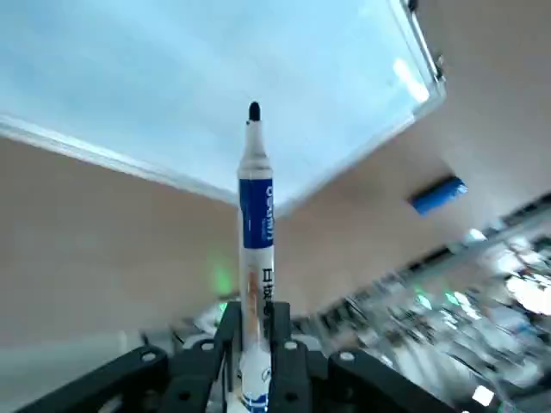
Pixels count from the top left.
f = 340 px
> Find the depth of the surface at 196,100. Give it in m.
0.30 m
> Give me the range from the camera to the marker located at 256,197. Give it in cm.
13 cm
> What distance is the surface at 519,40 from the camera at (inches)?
16 in
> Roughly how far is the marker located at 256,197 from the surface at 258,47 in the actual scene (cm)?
20 cm
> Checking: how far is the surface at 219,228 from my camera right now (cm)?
53 cm
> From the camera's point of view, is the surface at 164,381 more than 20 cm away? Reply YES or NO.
NO
